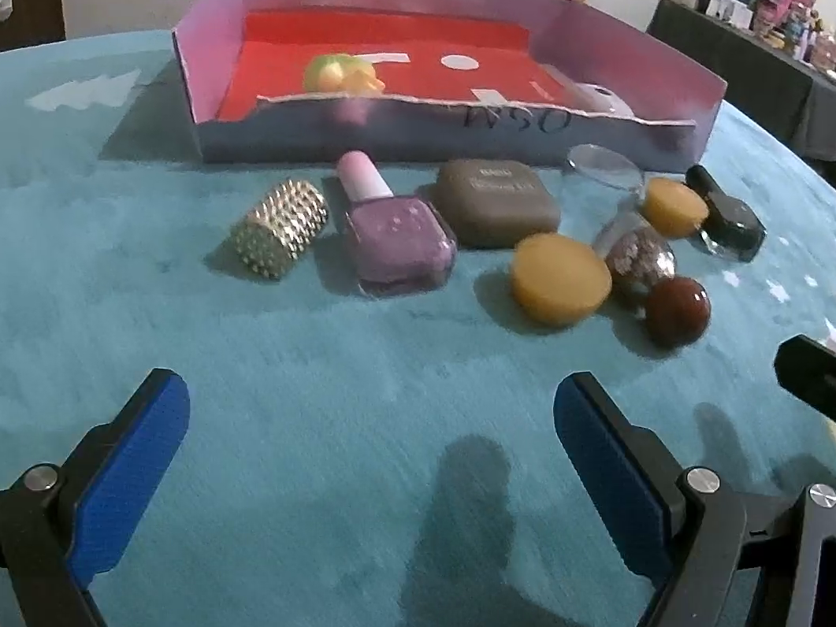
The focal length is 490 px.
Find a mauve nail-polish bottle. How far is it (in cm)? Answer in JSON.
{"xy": [401, 246], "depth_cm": 16.6}
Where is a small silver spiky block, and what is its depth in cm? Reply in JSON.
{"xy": [274, 235], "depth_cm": 16.0}
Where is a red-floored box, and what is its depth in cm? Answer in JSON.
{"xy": [488, 72], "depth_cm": 37.2}
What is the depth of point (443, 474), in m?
0.117
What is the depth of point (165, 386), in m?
0.100
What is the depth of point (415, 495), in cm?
11.2
